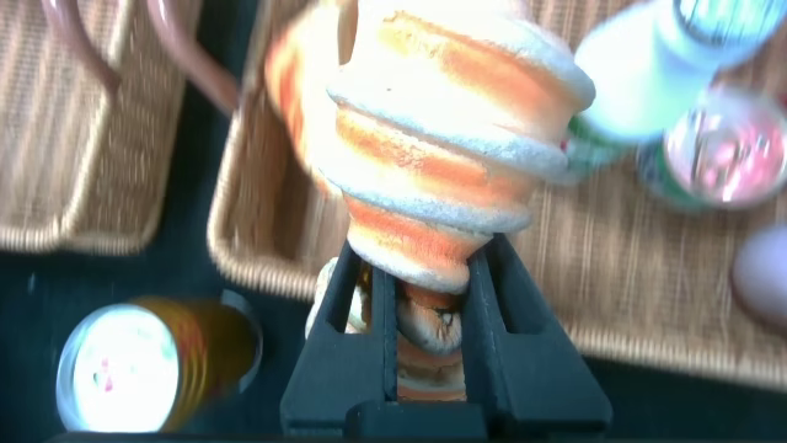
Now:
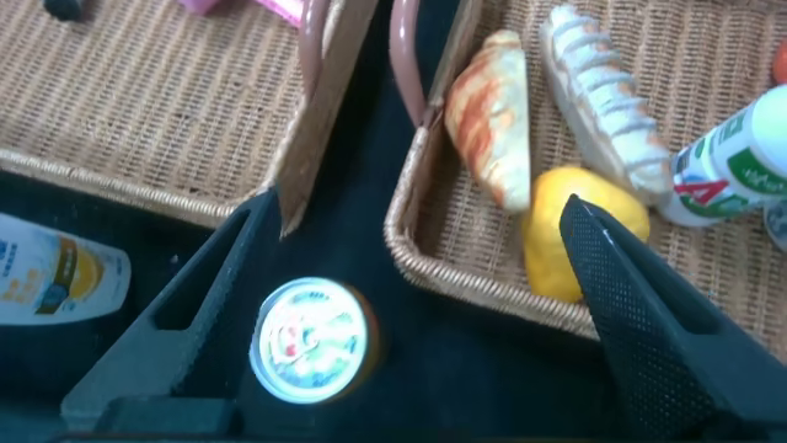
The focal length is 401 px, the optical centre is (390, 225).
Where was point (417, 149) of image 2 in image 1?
[233, 142]
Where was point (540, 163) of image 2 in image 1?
hidden
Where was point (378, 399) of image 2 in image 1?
[257, 399]
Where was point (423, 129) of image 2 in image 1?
[238, 117]
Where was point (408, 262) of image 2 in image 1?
[234, 268]
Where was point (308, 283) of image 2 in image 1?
[114, 315]
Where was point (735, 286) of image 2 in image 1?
[608, 235]
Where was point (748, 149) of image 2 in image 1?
hidden
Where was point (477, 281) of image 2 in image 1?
[307, 283]
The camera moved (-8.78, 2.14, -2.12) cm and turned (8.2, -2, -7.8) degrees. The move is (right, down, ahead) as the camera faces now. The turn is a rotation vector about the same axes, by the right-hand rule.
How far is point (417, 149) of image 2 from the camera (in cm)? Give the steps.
In image 1: (233, 142)
Lens distortion: small
Corrected for the turn = (233, 142) rotated by (-8.2, 2, 7.8) degrees = (261, 182)
Parallax in x = 261 - 417 = -156 px
Pixels from centre = 261 - 390 = -129 px
Depth = (focal length · move right - pixels from centre · move ahead) / parallax = (401 · (-8.78) - (-129) · (-2.12)) / (-156) = (-3520.78 - 273.48) / (-156) = -3794.26 / (-156) = 24.3 cm
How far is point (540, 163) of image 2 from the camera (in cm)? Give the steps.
In image 1: hidden, so can't triangulate
Depth ≈ 30.1 cm
